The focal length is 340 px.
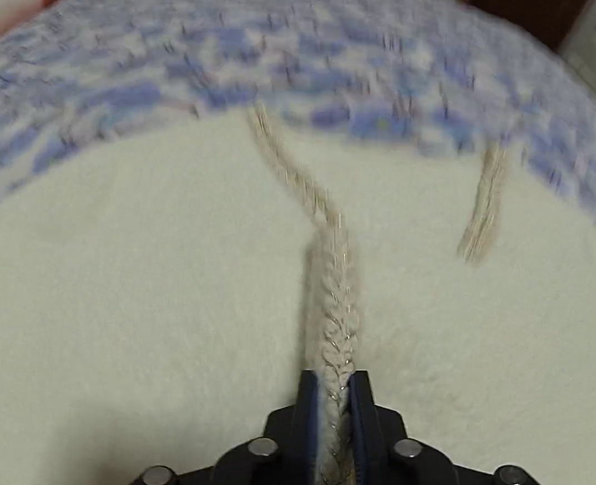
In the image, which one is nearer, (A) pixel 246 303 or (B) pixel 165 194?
(A) pixel 246 303

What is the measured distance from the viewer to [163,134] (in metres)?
0.22

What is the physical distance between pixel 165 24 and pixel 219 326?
17.72 inches

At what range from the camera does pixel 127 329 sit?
0.14 meters

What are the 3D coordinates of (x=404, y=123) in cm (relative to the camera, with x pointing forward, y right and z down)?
(27.7, 9.0, -10.7)

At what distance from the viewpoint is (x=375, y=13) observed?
22.08 inches

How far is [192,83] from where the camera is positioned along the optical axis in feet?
0.92

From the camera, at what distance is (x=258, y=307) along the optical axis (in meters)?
0.16

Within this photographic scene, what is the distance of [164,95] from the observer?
0.868 feet

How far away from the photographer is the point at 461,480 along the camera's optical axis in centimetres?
5.8

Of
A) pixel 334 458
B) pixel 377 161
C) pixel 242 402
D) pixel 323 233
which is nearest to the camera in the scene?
pixel 334 458

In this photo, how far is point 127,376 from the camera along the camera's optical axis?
12.8 cm

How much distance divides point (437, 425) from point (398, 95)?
295mm

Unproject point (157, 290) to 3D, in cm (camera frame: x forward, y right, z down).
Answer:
(15.2, -6.7, 2.1)

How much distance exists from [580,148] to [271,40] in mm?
482

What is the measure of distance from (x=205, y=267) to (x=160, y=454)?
89mm

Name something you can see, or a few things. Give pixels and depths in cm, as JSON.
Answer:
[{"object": "bed", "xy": [218, 47], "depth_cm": 33.4}, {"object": "cream coat", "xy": [107, 308], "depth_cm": 14.4}]

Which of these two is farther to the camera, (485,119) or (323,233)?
(485,119)
